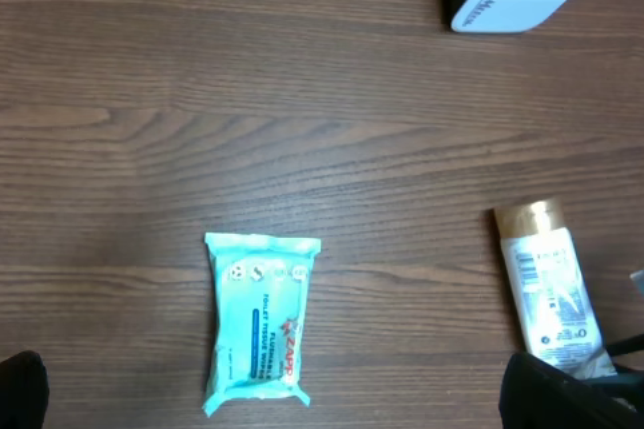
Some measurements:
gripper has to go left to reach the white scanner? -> no
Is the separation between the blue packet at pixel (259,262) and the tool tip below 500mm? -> yes
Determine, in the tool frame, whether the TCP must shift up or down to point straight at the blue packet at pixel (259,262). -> down
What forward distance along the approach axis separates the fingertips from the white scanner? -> 329mm
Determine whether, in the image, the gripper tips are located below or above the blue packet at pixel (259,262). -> below
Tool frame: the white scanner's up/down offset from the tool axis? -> up 76mm
